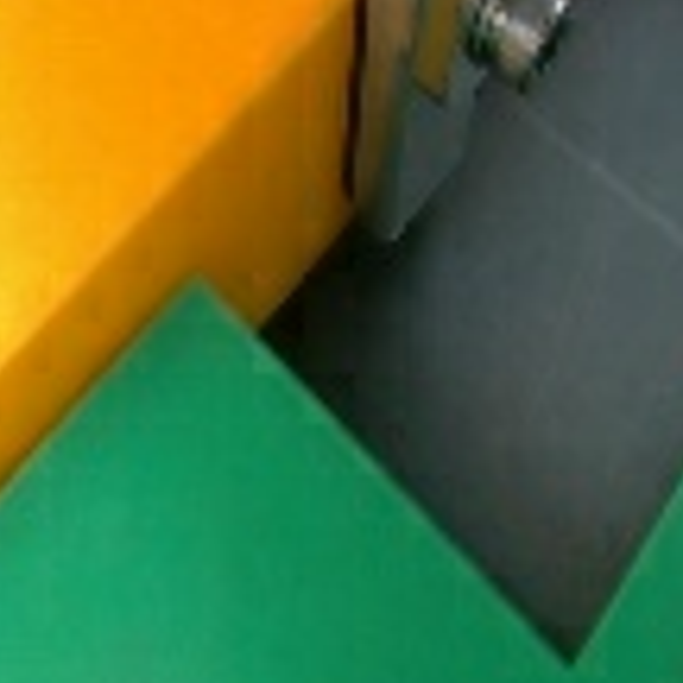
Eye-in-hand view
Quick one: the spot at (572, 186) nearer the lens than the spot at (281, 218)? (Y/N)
N
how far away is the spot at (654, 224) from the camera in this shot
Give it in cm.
15.6 centimetres
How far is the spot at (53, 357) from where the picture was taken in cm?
9.5 centimetres
